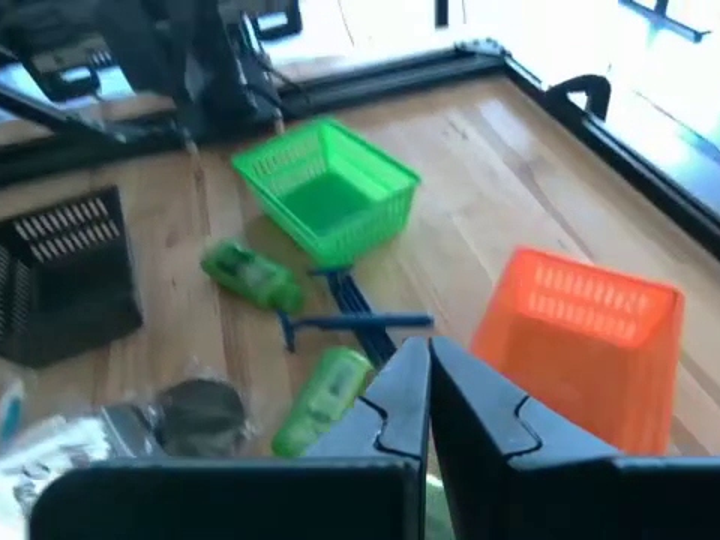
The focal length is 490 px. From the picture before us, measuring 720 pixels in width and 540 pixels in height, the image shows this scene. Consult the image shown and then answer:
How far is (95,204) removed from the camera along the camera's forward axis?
0.455 metres

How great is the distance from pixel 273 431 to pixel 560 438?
0.292 meters

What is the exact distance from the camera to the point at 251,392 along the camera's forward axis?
0.349 metres

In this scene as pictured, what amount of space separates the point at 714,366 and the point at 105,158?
0.631 meters

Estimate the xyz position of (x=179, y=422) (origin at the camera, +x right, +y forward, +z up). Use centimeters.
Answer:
(-11.8, 32.4, -10.0)

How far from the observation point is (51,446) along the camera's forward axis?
0.279 metres

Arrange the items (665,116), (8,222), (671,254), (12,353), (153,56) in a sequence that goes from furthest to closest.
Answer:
(665,116), (8,222), (671,254), (12,353), (153,56)

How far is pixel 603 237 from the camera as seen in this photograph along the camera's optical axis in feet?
1.368

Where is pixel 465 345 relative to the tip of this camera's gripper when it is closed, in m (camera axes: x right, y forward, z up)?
(0.062, 0.249, -0.038)

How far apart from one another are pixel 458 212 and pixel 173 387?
288mm

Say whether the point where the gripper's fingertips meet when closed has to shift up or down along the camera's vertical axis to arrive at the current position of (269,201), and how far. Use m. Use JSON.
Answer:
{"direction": "up", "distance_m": 0.078}

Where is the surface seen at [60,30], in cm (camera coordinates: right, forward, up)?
(-19.2, 32.0, 15.4)

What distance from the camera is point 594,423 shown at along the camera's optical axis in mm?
304

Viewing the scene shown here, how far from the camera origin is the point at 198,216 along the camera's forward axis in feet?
1.623

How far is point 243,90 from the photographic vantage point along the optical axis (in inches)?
22.53

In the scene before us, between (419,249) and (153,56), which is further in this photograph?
(419,249)

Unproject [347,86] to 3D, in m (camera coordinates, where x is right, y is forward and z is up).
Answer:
(-0.016, 0.637, 0.242)

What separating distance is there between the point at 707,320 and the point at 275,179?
39.4 centimetres

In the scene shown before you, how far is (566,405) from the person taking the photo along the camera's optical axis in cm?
31.4

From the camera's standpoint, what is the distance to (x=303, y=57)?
0.712 metres

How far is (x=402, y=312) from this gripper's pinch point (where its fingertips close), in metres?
0.277

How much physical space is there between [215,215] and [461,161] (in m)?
0.263

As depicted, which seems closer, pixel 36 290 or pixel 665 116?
pixel 36 290

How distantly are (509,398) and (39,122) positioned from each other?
615 mm

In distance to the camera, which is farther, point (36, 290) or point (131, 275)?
point (36, 290)

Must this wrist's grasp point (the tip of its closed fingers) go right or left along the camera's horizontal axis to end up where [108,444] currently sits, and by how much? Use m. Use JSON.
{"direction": "left", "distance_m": 0.163}

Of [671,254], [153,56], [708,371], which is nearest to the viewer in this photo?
[153,56]
